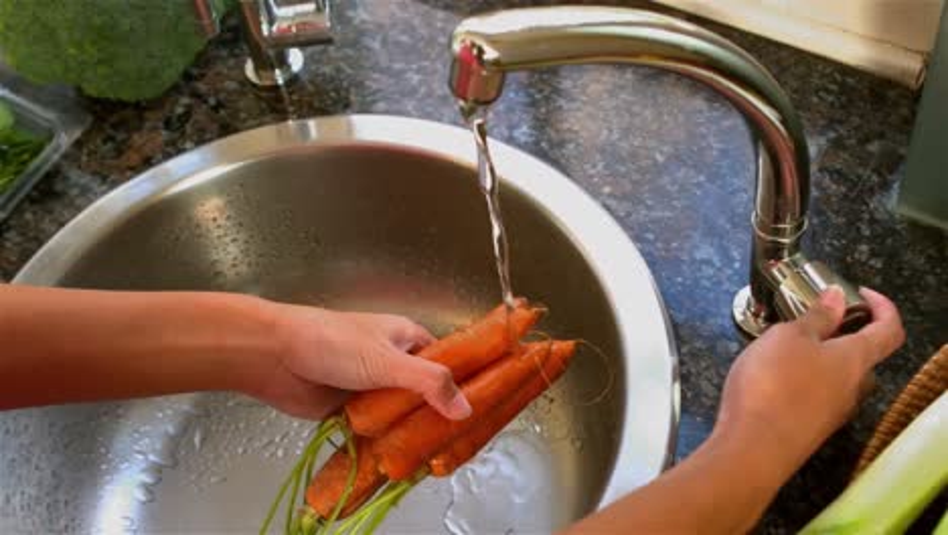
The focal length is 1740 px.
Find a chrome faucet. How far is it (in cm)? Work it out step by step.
Position in the image: (709, 67)
Edge pixels: (503, 11), (867, 307)
Apparent span = √((867 − 503)² + (307 − 11)²) = 469 px
Actual span ≈ 24.4 cm
Distance from the camera = focal length × actual span / apparent span = 1740 × 24.4 / 469 = 90.5 cm
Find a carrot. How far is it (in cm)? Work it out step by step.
Position in the image: (450, 355)
Edge pixels: (349, 426), (539, 309)
Apparent span = √((539 − 349)² + (426 − 309)²) = 223 px
Actual span ≈ 13.9 cm
Distance from the camera = focal length × actual span / apparent span = 1740 × 13.9 / 223 = 108.5 cm
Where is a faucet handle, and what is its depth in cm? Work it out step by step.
Position in the image: (811, 286)
Edge pixels: (768, 270), (870, 315)
Apparent span = √((870 − 768)² + (315 − 270)²) = 111 px
Actual span ≈ 6.4 cm
Distance from the camera = focal length × actual span / apparent span = 1740 × 6.4 / 111 = 100.3 cm
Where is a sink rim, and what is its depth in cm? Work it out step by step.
Position in the image: (511, 169)
Edge pixels: (165, 163), (675, 345)
Apparent span = √((675 − 165)² + (345 − 163)²) = 542 px
Actual span ≈ 35.5 cm
Distance from the camera = focal length × actual span / apparent span = 1740 × 35.5 / 542 = 114.0 cm
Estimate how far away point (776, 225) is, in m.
1.00
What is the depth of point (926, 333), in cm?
103.7
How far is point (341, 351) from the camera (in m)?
1.04
